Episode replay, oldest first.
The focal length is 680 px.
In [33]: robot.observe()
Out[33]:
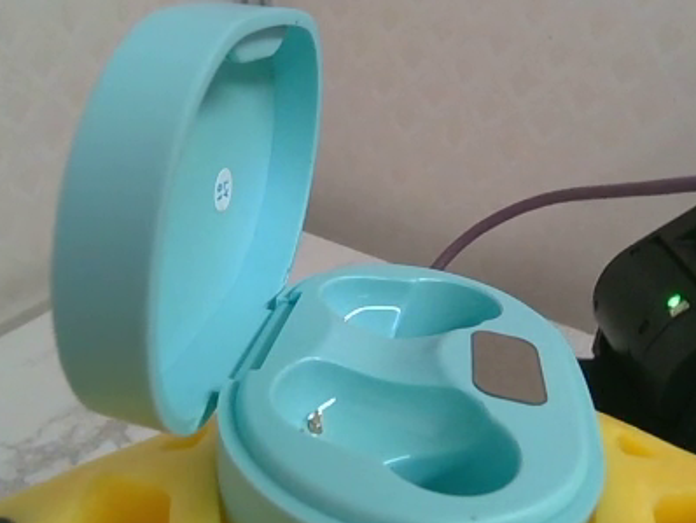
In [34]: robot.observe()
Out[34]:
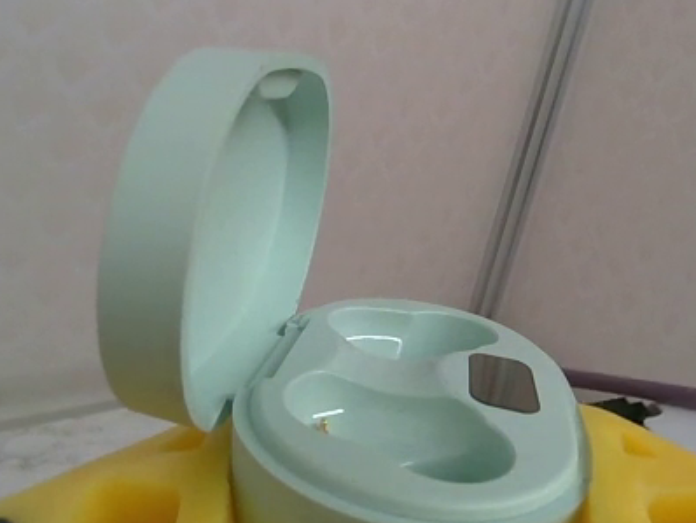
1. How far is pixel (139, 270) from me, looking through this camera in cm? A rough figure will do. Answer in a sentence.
I'd say 6 centimetres.
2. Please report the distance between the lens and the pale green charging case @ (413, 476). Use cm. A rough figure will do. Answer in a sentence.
It's about 6 centimetres away.
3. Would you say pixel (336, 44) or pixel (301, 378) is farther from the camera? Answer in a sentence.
It would be pixel (336, 44).
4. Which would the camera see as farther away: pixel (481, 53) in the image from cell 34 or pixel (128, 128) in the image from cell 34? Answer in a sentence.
I'd go with pixel (481, 53) in the image from cell 34.
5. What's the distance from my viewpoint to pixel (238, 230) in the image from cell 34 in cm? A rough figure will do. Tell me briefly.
Estimated at 9 centimetres.
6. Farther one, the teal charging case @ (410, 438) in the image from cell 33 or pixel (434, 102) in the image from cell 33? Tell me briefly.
Pixel (434, 102) in the image from cell 33, I'd say.
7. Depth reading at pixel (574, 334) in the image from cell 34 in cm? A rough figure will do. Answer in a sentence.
It's roughly 96 centimetres from the lens.
